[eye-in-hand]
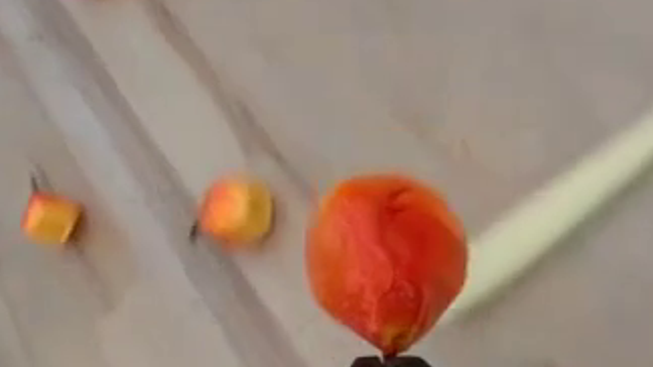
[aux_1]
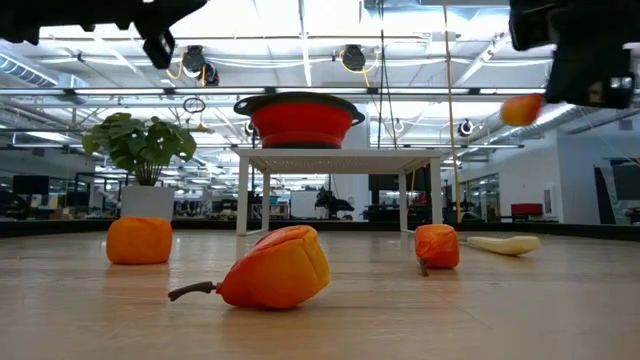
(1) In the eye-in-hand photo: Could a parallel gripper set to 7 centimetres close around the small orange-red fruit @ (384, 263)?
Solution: Yes.
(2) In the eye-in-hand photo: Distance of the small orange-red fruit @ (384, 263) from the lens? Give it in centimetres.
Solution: 10.6 centimetres.
